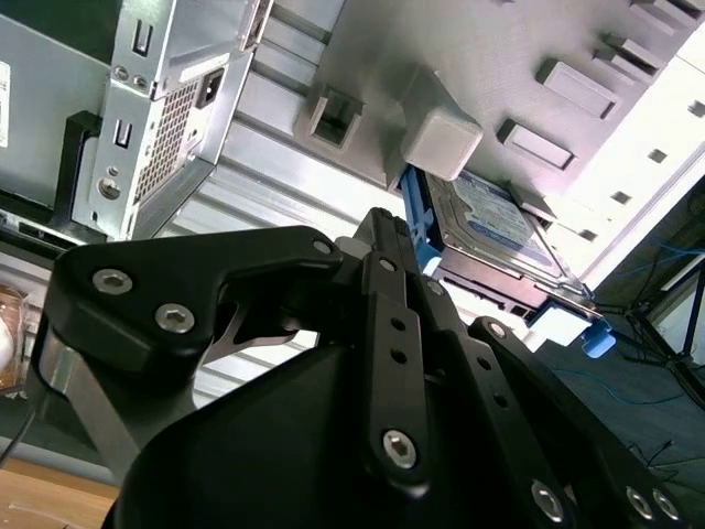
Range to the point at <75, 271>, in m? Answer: around 0.073 meters
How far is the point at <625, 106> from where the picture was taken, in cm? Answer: around 31.4 centimeters
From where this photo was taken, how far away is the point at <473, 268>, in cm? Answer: around 21.8 centimeters
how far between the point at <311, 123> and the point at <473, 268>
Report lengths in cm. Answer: around 15.1 centimeters
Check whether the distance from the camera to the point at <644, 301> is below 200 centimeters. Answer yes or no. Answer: yes
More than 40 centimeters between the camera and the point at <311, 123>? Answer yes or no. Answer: no
